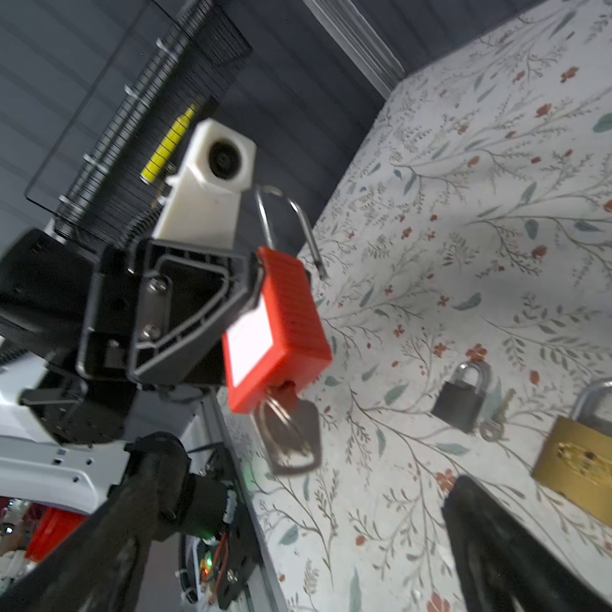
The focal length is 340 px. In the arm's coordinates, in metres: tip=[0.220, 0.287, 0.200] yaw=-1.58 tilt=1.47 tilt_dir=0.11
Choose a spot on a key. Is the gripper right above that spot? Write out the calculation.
Key: at (287, 434)
Where the gripper would land: below the picture
Gap right in the picture ≈ -0.001 m
Gap up in the picture ≈ 0.017 m
Picture right, in the arm's axes = (cos(yaw), sin(yaw)) = (cos(-1.58), sin(-1.58)) = (-0.009, -1.000)
Picture up, in the arm's axes = (-sin(yaw), cos(yaw)) = (1.000, -0.009)
Move = gap right × picture right + gap up × picture up = -0.001 × (-0.009, -1.000) + 0.017 × (1.000, -0.009) = (0.017, 0.001) m
Goal = tip + move = (0.220, 0.287) + (0.017, 0.001) = (0.237, 0.288) m
Distance to move = √(0.017² + 0.001²) = 0.017 m
Lined up (within 0.02 m)? 0.017 < 0.02, so yes
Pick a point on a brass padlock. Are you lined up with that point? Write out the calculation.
Brass padlock: at (598, 472)
Where the gripper would land: below the picture
Gap right in the picture ≈ 0.045 m
Gap up in the picture ≈ 0.047 m
Picture right, in the arm's axes = (cos(yaw), sin(yaw)) = (cos(-1.58), sin(-1.58)) = (-0.009, -1.000)
Picture up, in the arm's axes = (-sin(yaw), cos(yaw)) = (1.000, -0.009)
Move = gap right × picture right + gap up × picture up = 0.045 × (-0.009, -1.000) + 0.047 × (1.000, -0.009) = (0.047, -0.045) m
Goal = tip + move = (0.220, 0.287) + (0.047, -0.045) = (0.267, 0.242) m
Distance to move = √(0.047² + (-0.045)²) = 0.065 m
Lined up (within 0.02 m)? 0.065 ≥ 0.02, so no
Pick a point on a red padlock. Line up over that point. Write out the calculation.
Red padlock: at (280, 334)
Where the gripper would land: below the picture
Gap right in the picture ≈ 0.016 m
Gap up in the picture ≈ 0.033 m
Picture right, in the arm's axes = (cos(yaw), sin(yaw)) = (cos(-1.58), sin(-1.58)) = (-0.009, -1.000)
Picture up, in the arm's axes = (-sin(yaw), cos(yaw)) = (1.000, -0.009)
Move = gap right × picture right + gap up × picture up = 0.016 × (-0.009, -1.000) + 0.033 × (1.000, -0.009) = (0.033, -0.016) m
Goal = tip + move = (0.220, 0.287) + (0.033, -0.016) = (0.253, 0.271) m
Distance to move = √(0.033² + (-0.016)²) = 0.037 m
Lined up before moving (within 0.02 m)? 0.037 ≥ 0.02, so no
